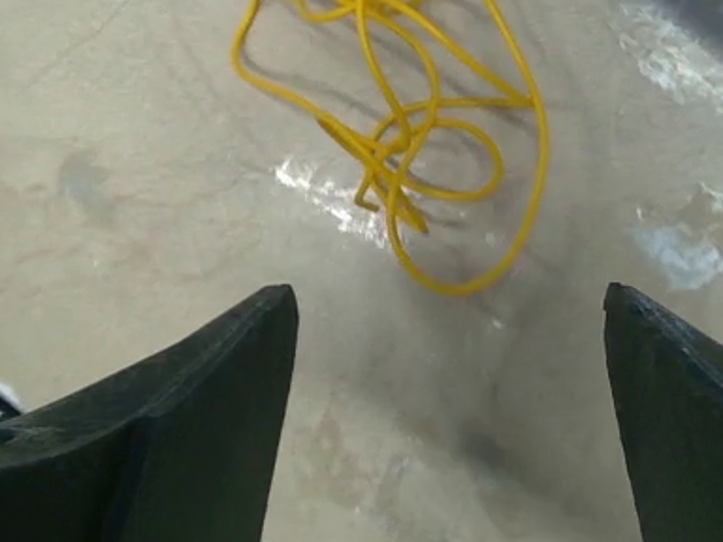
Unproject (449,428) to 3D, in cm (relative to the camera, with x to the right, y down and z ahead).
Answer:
(2.3, 4.0, 19.1)

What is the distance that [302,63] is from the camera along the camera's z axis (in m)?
0.193

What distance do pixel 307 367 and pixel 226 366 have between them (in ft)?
0.313

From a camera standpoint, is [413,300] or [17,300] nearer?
[413,300]

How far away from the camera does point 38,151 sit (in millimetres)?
223

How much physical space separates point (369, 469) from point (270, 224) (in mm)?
70

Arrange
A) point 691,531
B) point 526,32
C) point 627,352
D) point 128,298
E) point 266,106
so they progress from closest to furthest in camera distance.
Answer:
1. point 691,531
2. point 627,352
3. point 526,32
4. point 266,106
5. point 128,298

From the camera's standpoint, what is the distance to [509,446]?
0.186 m

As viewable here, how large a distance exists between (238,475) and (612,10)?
0.129 metres

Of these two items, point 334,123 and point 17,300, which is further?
point 17,300

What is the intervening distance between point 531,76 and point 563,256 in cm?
4.4

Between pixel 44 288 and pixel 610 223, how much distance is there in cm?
16.2

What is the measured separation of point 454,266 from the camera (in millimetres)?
186

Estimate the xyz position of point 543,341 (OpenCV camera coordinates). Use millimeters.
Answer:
(45, 17, 180)

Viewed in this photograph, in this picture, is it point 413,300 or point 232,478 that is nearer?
point 232,478

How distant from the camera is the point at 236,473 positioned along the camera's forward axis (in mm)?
114

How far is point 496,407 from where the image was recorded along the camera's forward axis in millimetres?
186

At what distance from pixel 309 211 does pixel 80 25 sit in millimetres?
86

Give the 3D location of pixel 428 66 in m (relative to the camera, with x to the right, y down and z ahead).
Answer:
(0.016, -0.050, 0.178)

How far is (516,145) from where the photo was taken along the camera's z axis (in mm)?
177

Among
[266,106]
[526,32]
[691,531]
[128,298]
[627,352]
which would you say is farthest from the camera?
[128,298]

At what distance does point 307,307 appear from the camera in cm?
20.1

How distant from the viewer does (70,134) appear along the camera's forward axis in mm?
219
